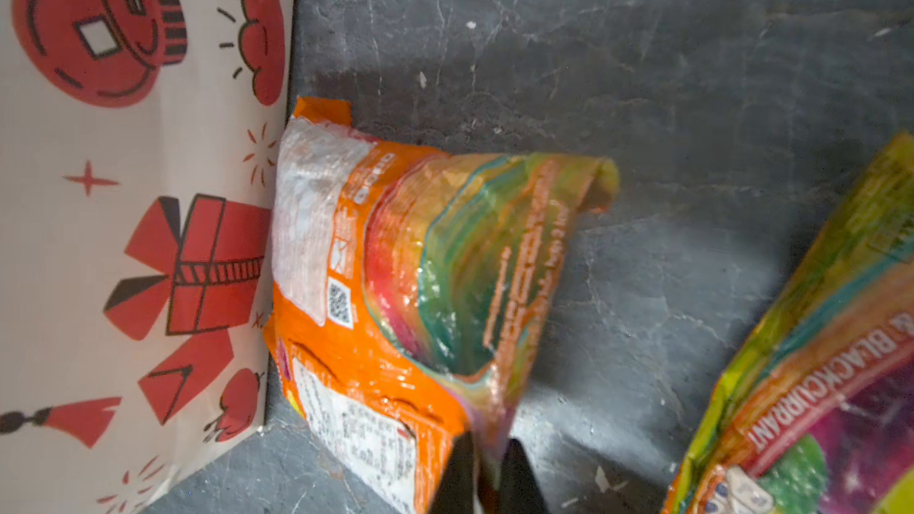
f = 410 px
Q1. Under 20 cm from my fingertips to the packet seen at <898, 451>? True or false?
A1. True

